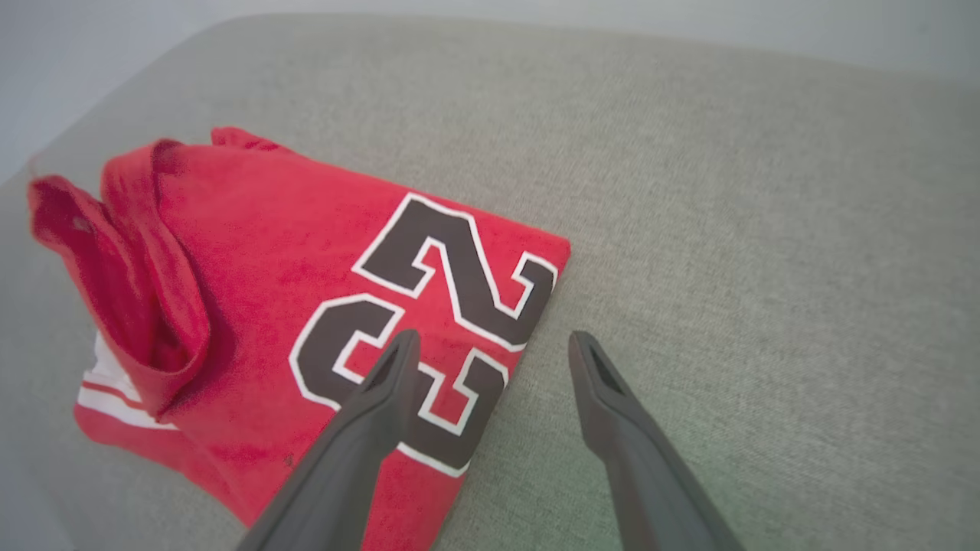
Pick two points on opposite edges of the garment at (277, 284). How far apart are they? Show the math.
Actual span ~ 14.4 cm
Edge pixels: (208, 491), (318, 163)
Span in the image = sqrt((318 - 208)**2 + (491 - 163)**2) = 346 px
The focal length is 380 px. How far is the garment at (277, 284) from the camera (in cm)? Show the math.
Depth = focal length * actual span / span in the image = 380 * 14.4 / 346 = 15.8 cm
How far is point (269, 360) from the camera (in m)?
0.140
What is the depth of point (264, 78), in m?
0.353
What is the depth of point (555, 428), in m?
0.153
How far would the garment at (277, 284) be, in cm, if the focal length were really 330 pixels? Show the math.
Depth = focal length * actual span / span in the image = 330 * 14.4 / 346 = 13.7 cm
